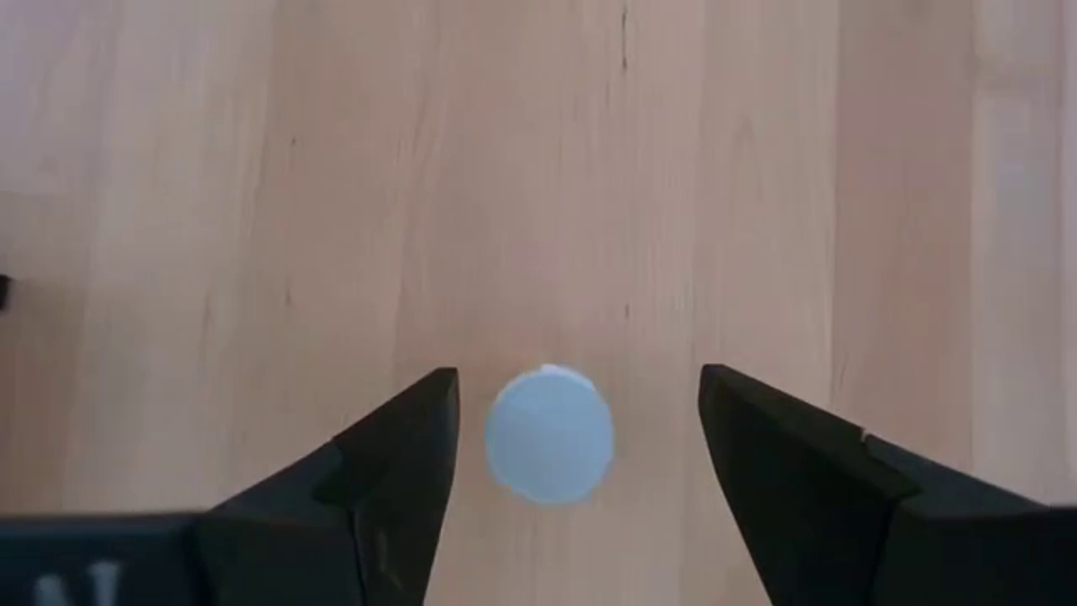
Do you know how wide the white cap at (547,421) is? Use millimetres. 26 millimetres
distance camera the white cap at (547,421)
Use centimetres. 11 centimetres
